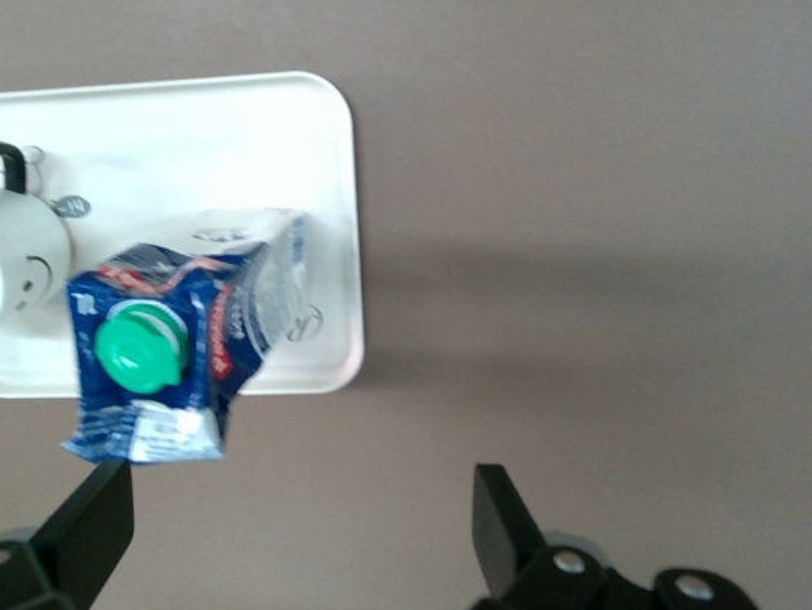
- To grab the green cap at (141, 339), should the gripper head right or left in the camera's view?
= left
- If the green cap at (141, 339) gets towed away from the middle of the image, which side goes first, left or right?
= left
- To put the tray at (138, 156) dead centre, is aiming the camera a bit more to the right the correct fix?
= no
